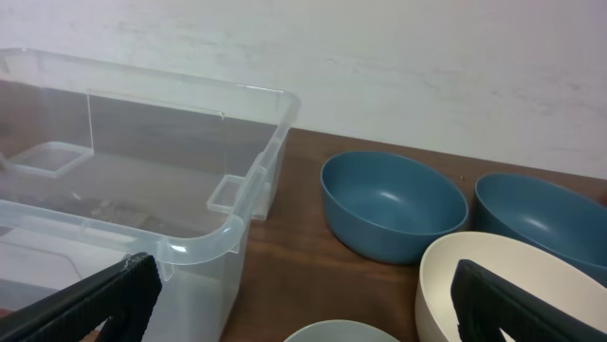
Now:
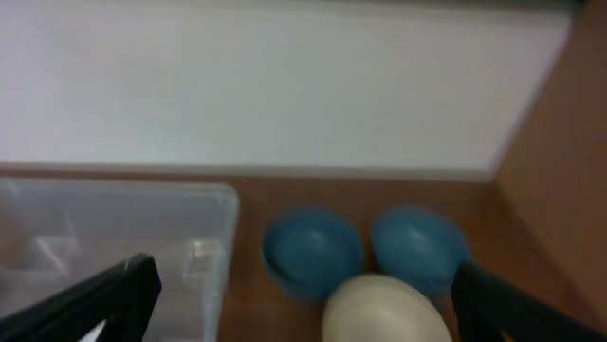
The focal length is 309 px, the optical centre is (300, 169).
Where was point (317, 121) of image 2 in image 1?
[401, 68]
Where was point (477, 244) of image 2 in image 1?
out of view
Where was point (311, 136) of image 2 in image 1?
[390, 89]
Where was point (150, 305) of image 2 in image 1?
on the gripper
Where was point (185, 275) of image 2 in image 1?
[212, 204]
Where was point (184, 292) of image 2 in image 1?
[206, 220]
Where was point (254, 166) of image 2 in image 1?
[313, 125]
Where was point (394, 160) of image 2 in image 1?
[488, 140]
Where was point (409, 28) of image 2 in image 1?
out of view
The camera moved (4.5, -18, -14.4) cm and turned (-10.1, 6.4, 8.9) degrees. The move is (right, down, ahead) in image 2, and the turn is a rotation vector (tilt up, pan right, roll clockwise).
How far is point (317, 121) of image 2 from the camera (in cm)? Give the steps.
Same point in image 1: (401, 68)
Lens distortion: small
Corrected for the turn = (401, 68) rotated by (10.1, -6.4, -8.9) degrees = (349, -6)
Disparity in y = -6 − 121 = -127 px
Pixels from centre = -6 − 169 = -175 px
Depth = (focal length × move down − pixels from centre × move ahead) ÷ disparity = (309 × (-18) − (-175) × (-14.4)) ÷ (-127) = (-5562 − 2520) ÷ (-127) = -8082 ÷ (-127) = 63.6 cm
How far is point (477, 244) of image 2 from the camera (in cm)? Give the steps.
Same point in image 1: out of view, so can't triangulate
Estimated depth ≈ 60.0 cm
